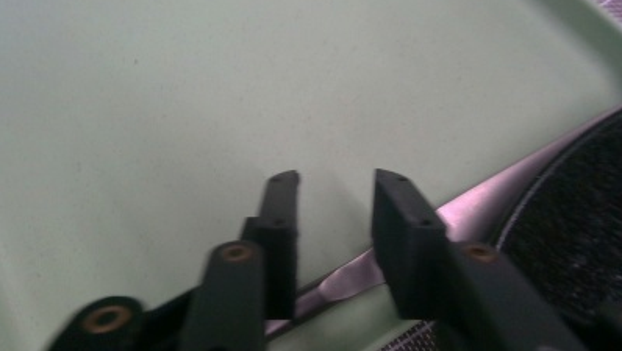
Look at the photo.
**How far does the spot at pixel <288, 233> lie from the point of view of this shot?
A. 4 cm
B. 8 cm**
B. 8 cm

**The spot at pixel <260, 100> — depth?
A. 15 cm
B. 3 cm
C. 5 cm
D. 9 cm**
A. 15 cm

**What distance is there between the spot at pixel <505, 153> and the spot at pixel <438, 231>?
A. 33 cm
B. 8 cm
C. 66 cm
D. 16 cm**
B. 8 cm

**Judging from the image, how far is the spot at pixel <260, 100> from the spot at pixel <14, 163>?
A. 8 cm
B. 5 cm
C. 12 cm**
C. 12 cm

